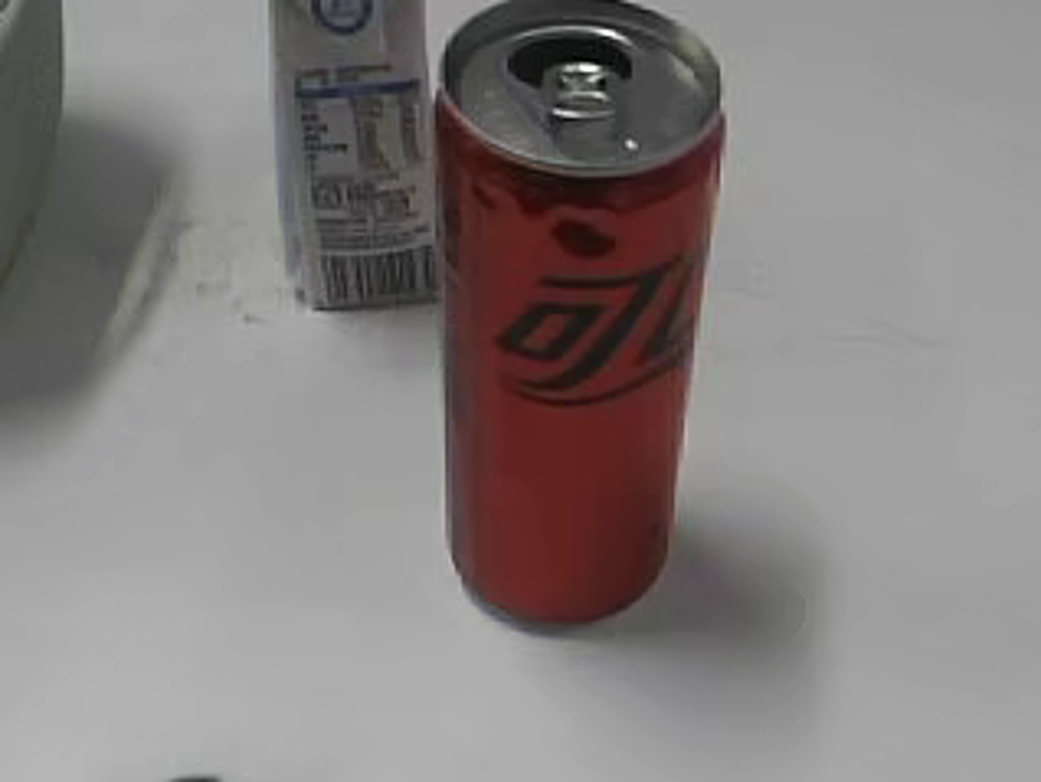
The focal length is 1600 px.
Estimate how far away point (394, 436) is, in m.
0.42
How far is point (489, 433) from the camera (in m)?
0.34
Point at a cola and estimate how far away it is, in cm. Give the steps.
Location: (577, 302)
Edge pixels: (446, 312), (698, 312)
Apparent size = 698 - 446 = 252 px
True size ≈ 5.0 cm
Distance = focal length · true size / apparent size = 1600 · 5.0 / 252 = 31.7 cm
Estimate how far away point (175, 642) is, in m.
0.38
